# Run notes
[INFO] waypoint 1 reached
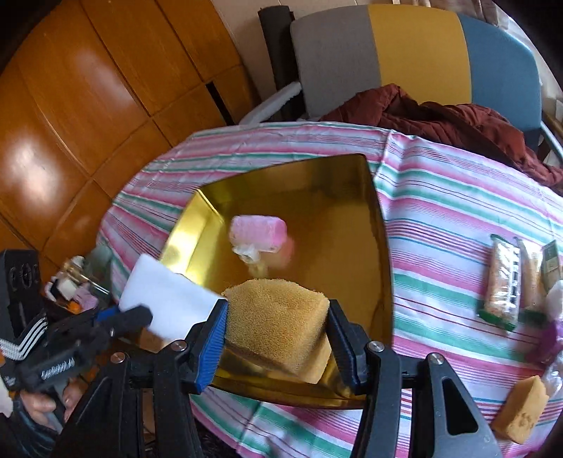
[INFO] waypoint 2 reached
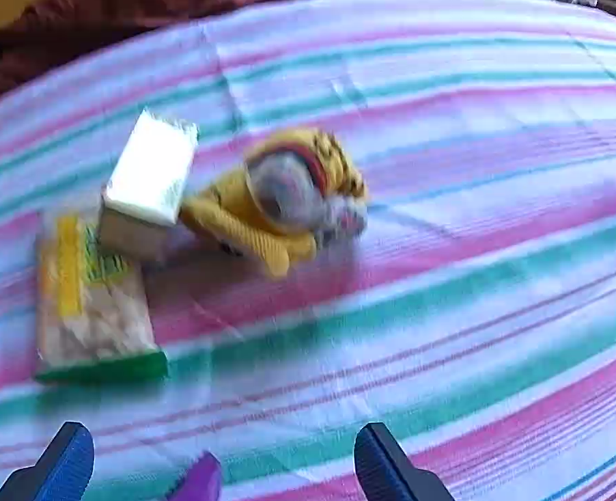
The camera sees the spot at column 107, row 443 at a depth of 145 millimetres.
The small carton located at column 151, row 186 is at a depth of 166 millimetres.
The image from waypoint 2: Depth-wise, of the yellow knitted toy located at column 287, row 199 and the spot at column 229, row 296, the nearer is the yellow knitted toy located at column 287, row 199.
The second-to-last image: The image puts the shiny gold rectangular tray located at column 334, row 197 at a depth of 295 millimetres.
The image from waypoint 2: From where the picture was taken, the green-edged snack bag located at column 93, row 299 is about 162 millimetres away.
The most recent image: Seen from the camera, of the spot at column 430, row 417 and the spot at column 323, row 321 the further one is the spot at column 323, row 321.
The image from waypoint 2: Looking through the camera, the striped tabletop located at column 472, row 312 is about 174 millimetres away.
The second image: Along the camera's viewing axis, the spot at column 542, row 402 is 150 millimetres out.
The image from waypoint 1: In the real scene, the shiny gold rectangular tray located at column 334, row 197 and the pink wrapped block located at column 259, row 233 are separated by 121 millimetres, point to point.
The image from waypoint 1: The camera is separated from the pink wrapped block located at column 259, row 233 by 265 millimetres.
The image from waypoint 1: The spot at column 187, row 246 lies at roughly 326 millimetres from the camera.
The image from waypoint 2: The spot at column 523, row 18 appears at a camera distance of 324 millimetres.
